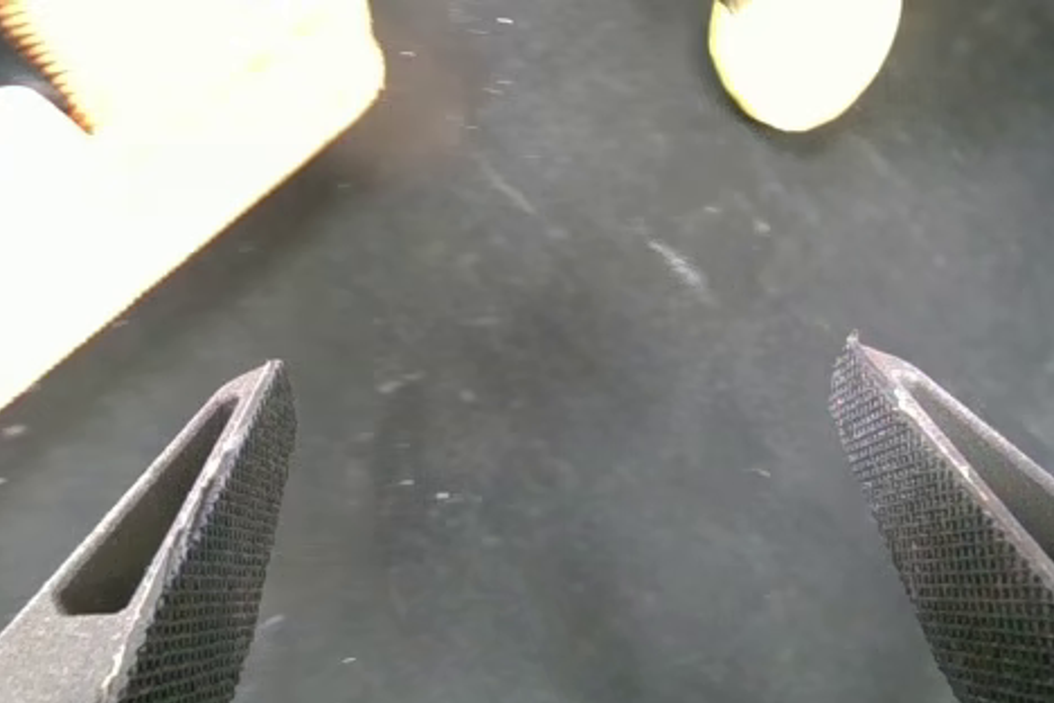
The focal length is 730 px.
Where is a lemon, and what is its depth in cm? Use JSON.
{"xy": [805, 55], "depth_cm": 25.5}
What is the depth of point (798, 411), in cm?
26.0
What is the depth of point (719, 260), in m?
0.273
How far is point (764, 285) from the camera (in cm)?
27.2
